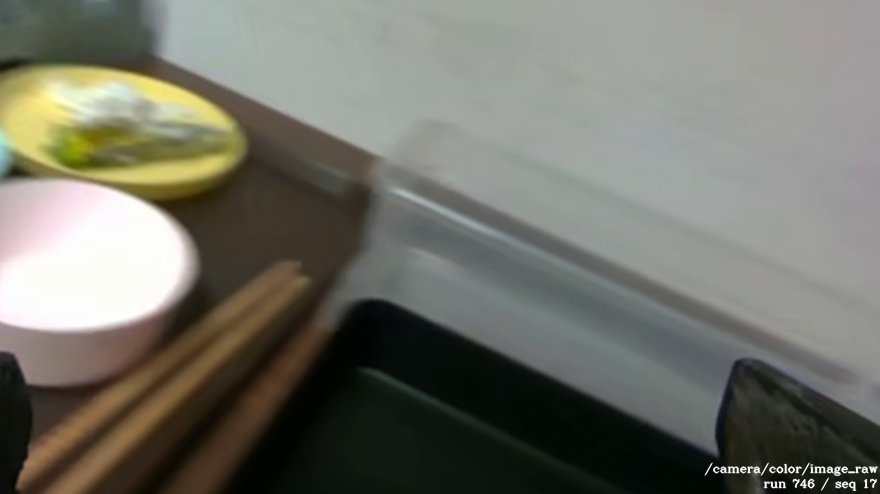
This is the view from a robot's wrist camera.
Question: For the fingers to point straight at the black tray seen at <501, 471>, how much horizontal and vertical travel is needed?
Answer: 6.9 cm to the right, 21.8 cm down

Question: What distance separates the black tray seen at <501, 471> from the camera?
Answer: roughly 35.5 cm

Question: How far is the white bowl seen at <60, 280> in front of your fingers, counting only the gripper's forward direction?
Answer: roughly 23.8 cm

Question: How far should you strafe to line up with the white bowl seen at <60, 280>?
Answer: 16.2 cm to the left

